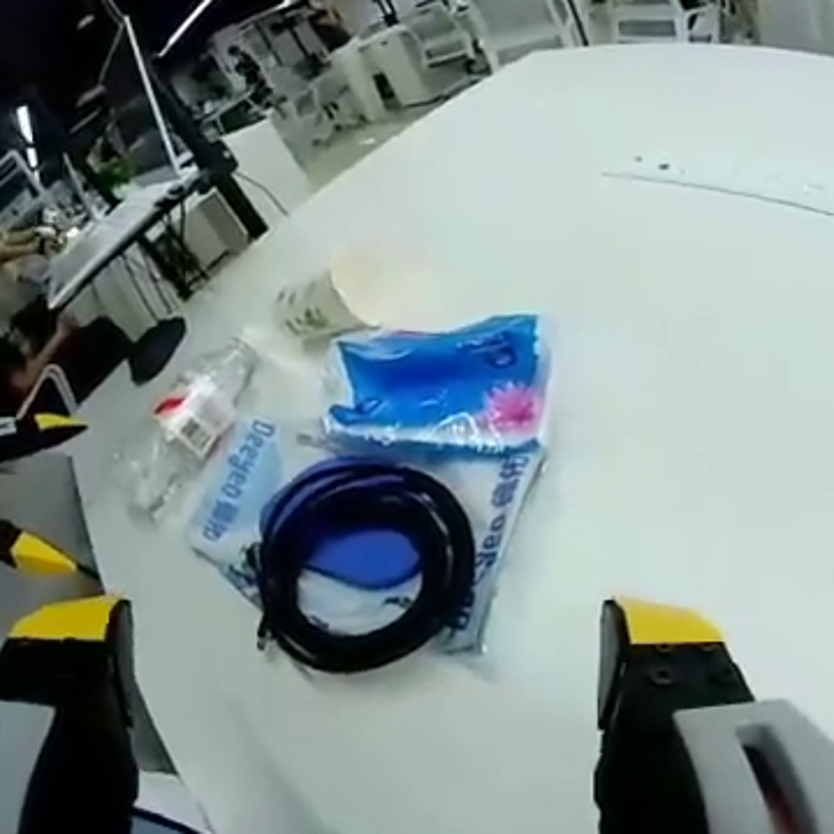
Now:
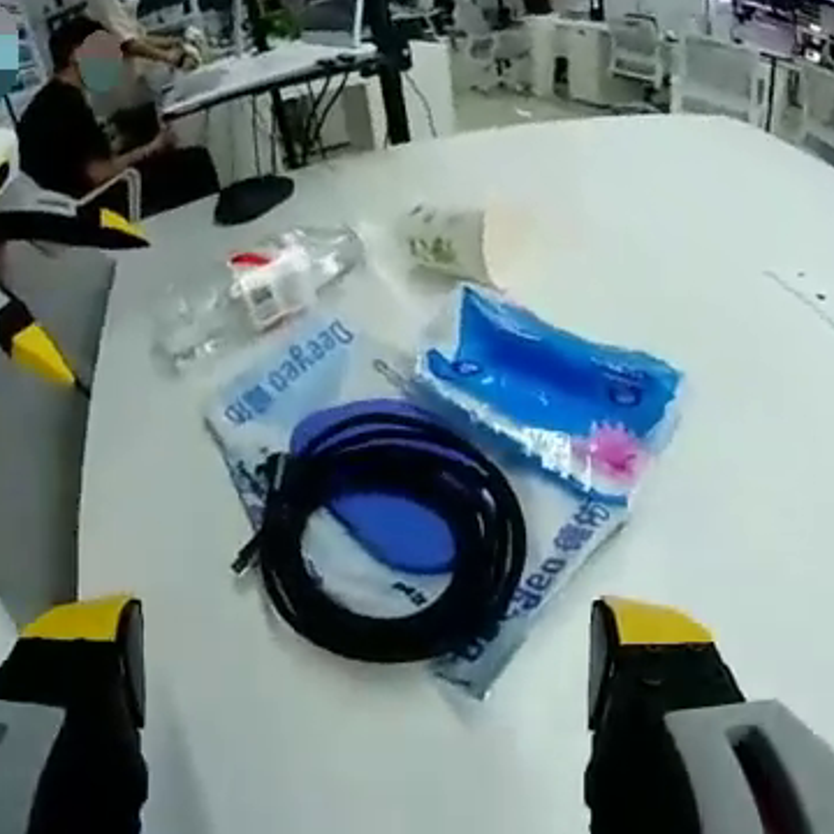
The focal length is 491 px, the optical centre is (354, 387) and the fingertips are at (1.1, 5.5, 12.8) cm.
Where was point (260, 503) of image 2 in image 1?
[256, 589]
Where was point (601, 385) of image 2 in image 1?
[478, 361]
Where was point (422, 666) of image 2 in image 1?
[427, 649]
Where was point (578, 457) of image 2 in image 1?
[483, 429]
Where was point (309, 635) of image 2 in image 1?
[332, 669]
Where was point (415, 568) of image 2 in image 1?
[393, 581]
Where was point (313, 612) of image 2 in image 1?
[330, 651]
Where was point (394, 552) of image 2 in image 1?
[370, 576]
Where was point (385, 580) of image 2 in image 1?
[376, 602]
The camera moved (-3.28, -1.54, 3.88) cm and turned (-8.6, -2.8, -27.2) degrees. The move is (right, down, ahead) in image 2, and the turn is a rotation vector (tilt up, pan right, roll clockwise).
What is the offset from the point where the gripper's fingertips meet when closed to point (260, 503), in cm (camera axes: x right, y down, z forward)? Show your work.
Same point in image 1: (256, 589)
Lens distortion: too large to triangulate
Depth by eye: about 23.3 cm
Right of the camera: about -4.6 cm
Down from the camera: about 5.7 cm
Offset = (right, down, depth) - fingertips = (-4.6, 5.7, 23.3) - (1.1, 5.5, 12.8) = (-5.7, 0.2, 10.5) cm
Is that point where the fingertips would close? no
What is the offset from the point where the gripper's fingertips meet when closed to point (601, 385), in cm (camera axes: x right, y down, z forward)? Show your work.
Same point in image 1: (478, 361)
Lens distortion: too large to triangulate
Depth by eye: about 21.6 cm
Right of the camera: about 11.9 cm
Down from the camera: about -0.1 cm
Offset = (right, down, depth) - fingertips = (11.9, -0.1, 21.6) - (1.1, 5.5, 12.8) = (10.8, -5.6, 8.8) cm
Is that point where the fingertips would close? no
